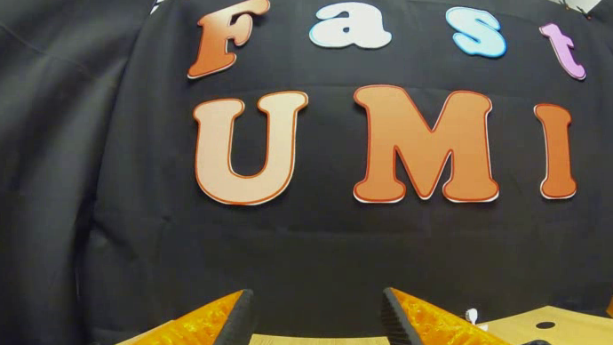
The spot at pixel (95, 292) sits 49.9 centimetres from the camera.
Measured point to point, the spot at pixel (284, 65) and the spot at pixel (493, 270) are 61.0 centimetres apart.
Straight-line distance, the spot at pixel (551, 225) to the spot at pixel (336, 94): 53.8 centimetres.
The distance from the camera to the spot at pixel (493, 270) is 41.6 centimetres.
